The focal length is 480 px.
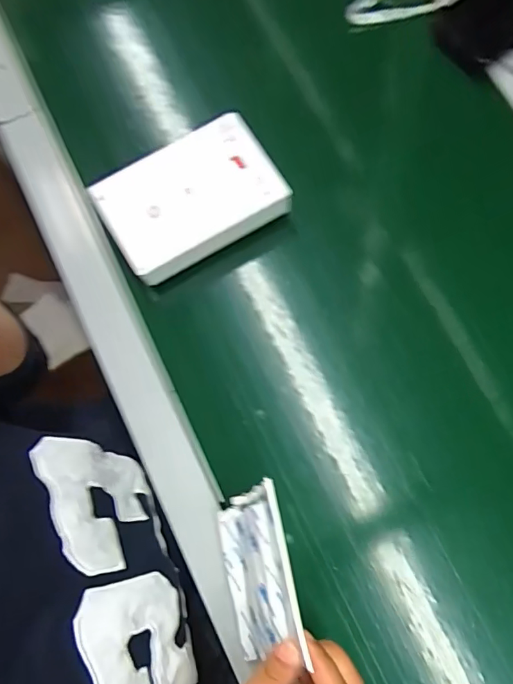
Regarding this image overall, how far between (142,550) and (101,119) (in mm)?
1131

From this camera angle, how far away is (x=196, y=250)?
1.421 feet

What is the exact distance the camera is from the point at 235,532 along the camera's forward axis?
32.4cm

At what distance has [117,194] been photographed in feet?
1.545

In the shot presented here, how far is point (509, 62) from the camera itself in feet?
1.623

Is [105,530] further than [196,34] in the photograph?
No

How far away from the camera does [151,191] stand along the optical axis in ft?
1.521

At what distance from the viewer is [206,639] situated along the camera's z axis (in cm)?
32.4

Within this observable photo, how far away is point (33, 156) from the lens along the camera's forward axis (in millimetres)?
542

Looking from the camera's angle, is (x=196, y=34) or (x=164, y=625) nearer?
(x=164, y=625)

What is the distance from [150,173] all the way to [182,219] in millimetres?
51

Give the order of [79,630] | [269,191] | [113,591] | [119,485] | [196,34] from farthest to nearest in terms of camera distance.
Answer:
[196,34] > [269,191] > [119,485] > [113,591] > [79,630]

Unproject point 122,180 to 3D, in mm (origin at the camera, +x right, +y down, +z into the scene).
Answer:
(-109, -127, 471)

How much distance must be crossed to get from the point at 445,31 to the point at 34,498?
1.896 ft

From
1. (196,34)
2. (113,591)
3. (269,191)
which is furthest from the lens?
(196,34)

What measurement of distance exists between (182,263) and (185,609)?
277 mm

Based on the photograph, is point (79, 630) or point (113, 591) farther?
point (113, 591)

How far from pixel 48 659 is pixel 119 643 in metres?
0.043

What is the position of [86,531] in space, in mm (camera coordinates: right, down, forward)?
(-95, 110, 267)

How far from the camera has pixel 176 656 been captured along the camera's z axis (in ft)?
0.943

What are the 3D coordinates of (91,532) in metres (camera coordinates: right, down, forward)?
(-0.094, 0.112, 0.270)

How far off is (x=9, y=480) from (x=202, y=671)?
19.6 cm

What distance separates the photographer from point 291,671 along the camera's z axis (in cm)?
23.7
